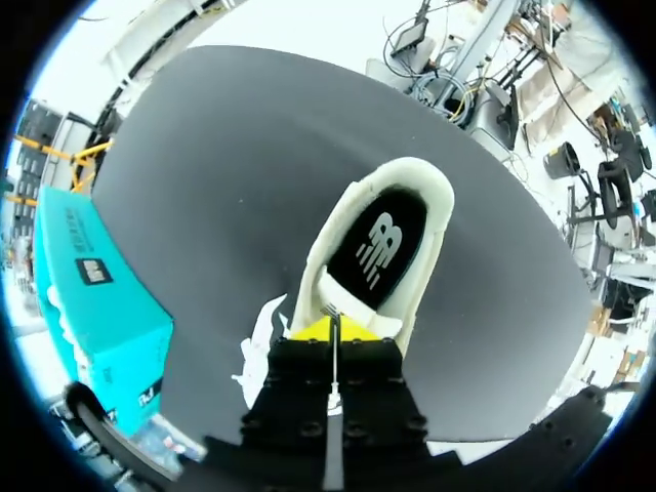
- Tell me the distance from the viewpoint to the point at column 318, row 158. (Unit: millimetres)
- Maybe 220 millimetres.
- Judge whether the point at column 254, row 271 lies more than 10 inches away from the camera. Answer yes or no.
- No.
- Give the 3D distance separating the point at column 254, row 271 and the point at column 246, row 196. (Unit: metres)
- Around 0.082 metres, point to point.
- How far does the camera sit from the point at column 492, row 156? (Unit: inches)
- I'd estimate 8.6 inches.
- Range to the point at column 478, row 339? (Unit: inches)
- It's 8.3 inches away.
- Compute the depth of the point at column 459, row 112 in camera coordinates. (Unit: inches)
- Roughly 29.8 inches.
